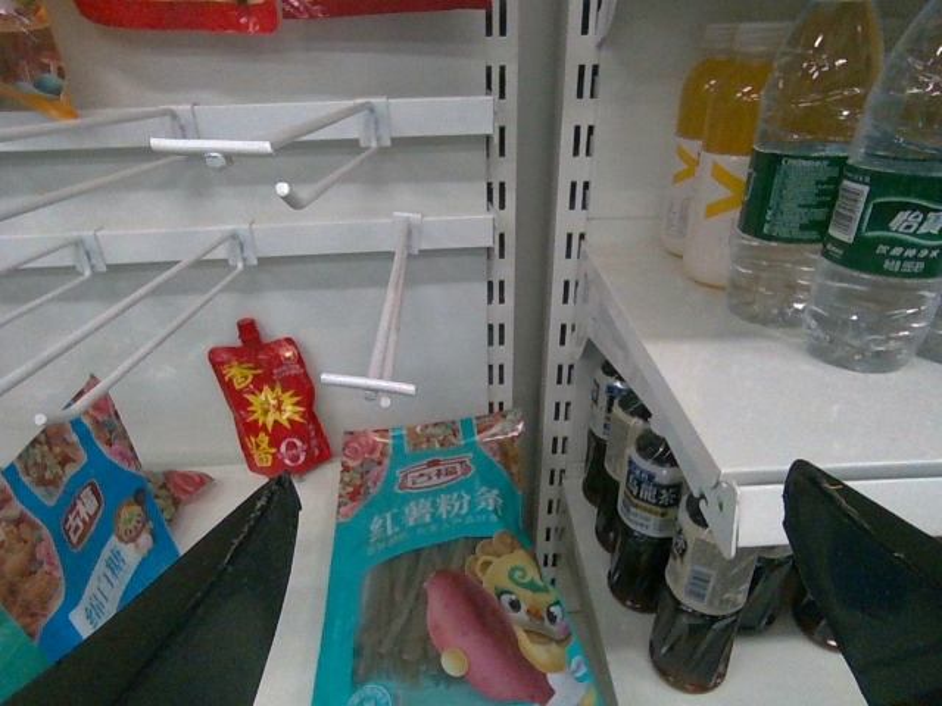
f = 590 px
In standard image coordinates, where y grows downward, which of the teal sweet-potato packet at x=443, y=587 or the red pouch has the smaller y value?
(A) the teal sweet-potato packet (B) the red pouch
B

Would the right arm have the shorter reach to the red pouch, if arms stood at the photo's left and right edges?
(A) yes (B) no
B

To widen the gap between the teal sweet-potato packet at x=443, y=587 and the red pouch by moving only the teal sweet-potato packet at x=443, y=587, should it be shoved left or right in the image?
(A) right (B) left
A

